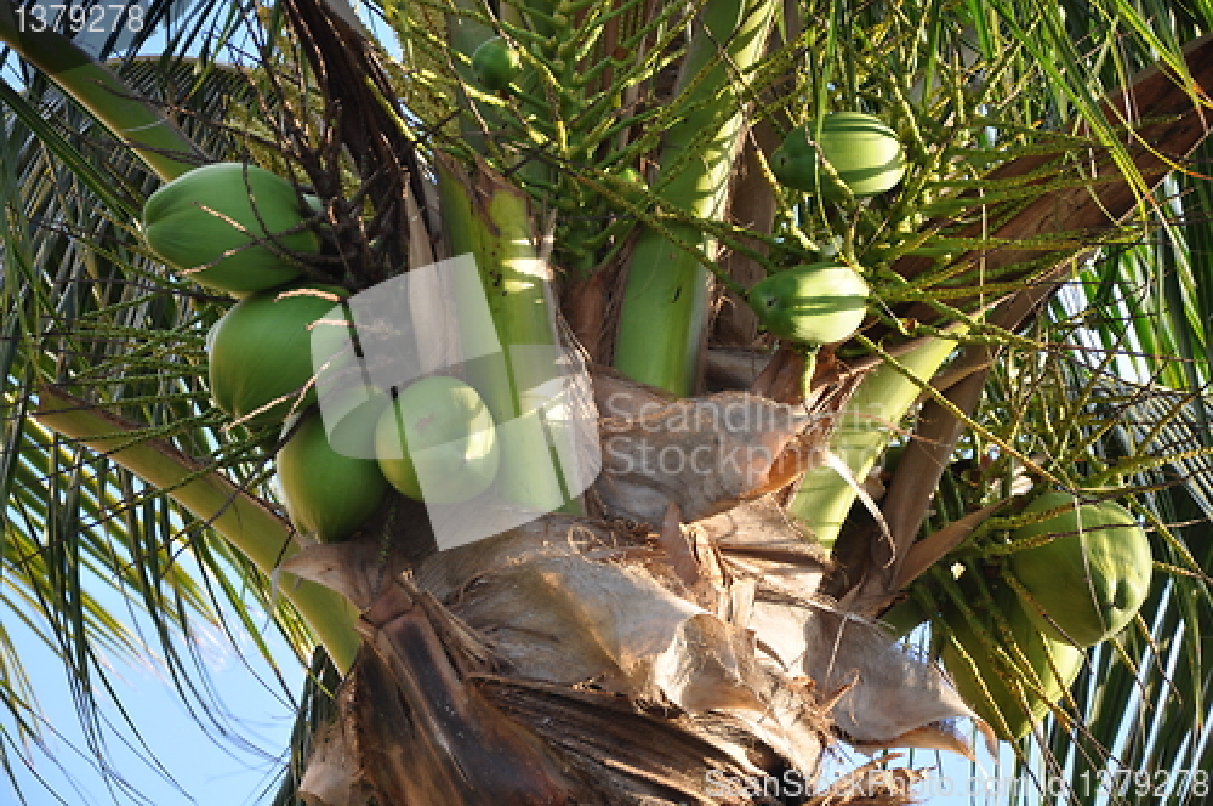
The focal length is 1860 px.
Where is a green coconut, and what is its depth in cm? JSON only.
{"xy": [229, 226], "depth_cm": 229.9}
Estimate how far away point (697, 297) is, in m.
2.604
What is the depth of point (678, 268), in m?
2.584
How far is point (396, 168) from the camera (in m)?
2.393
